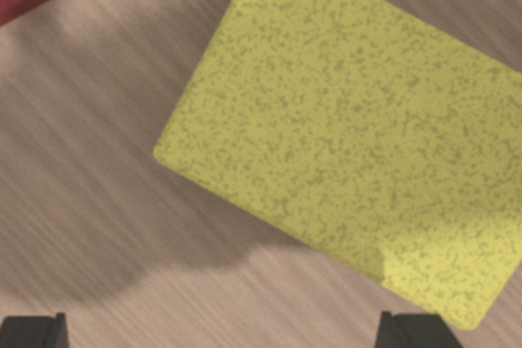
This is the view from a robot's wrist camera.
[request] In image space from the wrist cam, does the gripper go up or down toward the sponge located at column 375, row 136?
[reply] Up.
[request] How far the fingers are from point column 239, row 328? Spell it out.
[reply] Six centimetres.
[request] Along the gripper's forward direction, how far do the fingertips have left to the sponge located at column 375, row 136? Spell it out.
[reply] Four centimetres.
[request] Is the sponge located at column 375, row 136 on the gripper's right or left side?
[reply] Right.
